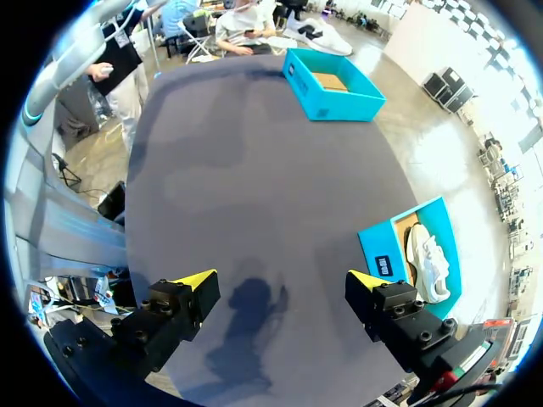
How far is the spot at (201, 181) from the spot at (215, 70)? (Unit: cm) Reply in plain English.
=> In the real scene, the spot at (201, 181) and the spot at (215, 70) are separated by 60.7 centimeters, point to point.
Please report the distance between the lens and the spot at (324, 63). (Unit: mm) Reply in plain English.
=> The z-distance from the camera to the spot at (324, 63) is 645 millimeters.
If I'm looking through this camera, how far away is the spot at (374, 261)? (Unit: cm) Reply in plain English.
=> From the lens, the spot at (374, 261) is about 41.2 centimeters away.
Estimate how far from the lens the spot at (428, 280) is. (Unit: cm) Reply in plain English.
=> Relative to the camera, the spot at (428, 280) sits at a depth of 37.5 centimeters.
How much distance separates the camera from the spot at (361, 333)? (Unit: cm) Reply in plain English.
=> The camera sees the spot at (361, 333) at a depth of 38.0 centimeters.
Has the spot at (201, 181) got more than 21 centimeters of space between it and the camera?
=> Yes.
